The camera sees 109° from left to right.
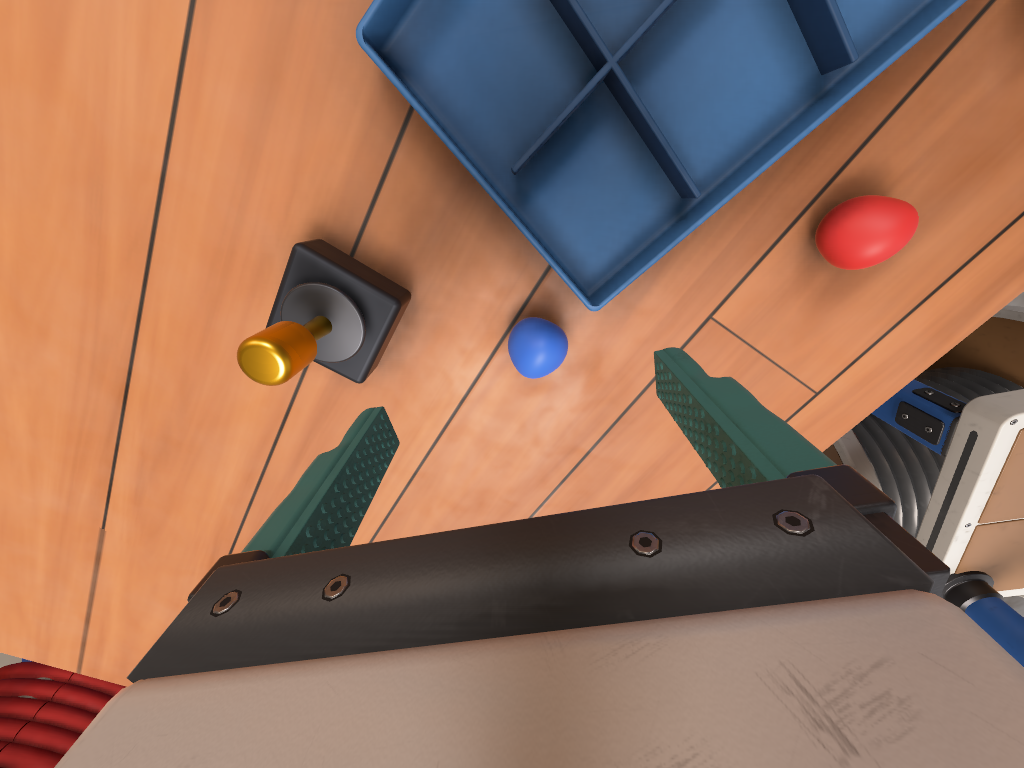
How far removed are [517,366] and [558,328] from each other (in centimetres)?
3.2

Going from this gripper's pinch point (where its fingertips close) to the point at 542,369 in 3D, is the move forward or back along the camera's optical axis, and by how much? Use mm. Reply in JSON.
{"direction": "forward", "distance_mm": 53}

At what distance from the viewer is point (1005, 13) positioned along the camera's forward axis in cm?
16.3

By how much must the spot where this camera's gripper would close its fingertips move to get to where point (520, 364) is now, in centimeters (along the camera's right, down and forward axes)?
(0.2, -1.8, 5.6)

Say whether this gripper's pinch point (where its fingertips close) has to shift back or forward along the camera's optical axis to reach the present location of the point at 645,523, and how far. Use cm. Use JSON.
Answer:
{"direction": "back", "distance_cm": 9.4}

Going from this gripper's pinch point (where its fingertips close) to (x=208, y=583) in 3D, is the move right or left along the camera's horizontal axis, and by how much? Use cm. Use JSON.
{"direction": "left", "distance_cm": 5.9}

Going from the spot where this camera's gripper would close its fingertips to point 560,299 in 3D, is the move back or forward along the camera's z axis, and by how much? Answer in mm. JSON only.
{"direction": "forward", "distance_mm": 69}

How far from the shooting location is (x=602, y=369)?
0.242 meters

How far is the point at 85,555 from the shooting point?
331 mm

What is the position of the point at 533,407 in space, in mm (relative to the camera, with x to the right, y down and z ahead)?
(15, 16, 256)

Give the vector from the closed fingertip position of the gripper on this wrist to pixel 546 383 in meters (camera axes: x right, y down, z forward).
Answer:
(0.021, -0.007, 0.095)

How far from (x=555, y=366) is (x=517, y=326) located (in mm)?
32

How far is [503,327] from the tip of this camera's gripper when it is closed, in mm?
89

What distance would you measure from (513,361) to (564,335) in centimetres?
3.3

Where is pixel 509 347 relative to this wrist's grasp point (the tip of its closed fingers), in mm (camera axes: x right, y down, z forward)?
(-4, -28, 63)

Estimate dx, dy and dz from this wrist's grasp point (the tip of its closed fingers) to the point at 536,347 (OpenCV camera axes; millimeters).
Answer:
(11, -26, 47)

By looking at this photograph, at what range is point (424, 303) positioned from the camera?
22.4 centimetres

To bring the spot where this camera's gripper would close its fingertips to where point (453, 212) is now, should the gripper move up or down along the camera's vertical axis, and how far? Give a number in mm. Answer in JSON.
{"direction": "up", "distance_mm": 101}

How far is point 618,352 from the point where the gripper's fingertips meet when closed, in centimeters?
11.0

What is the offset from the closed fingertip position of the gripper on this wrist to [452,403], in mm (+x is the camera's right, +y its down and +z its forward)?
(-44, 7, 103)
